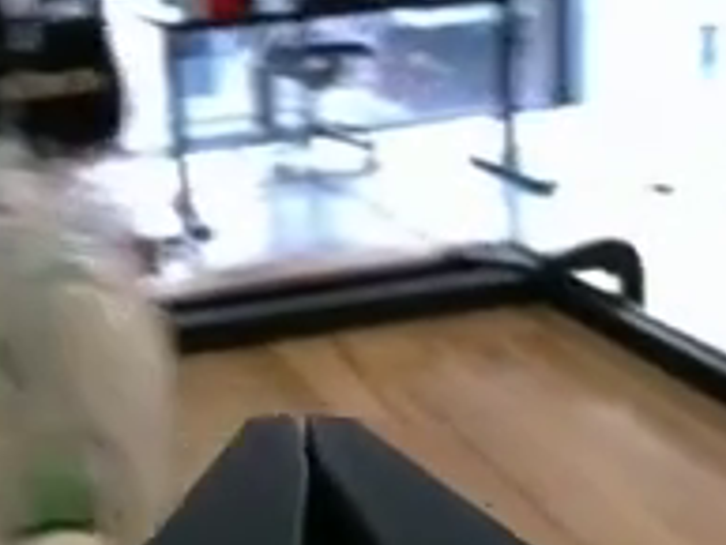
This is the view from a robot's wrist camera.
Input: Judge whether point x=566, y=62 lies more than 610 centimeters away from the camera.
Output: No.
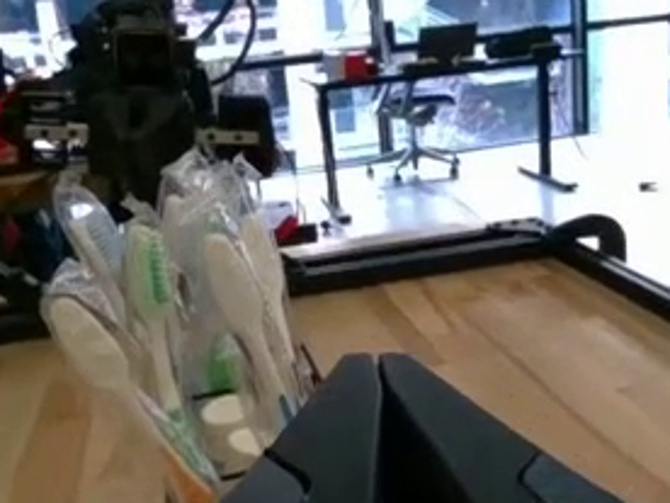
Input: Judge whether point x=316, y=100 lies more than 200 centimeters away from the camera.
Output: Yes.
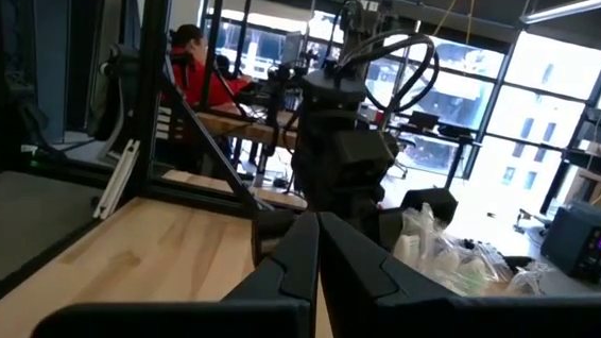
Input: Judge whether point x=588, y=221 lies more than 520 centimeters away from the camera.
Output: No.
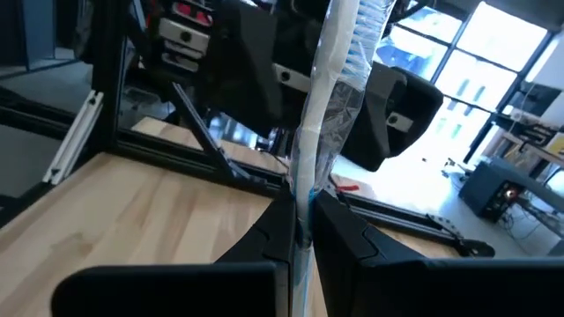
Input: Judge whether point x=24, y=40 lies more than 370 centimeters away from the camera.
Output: No.
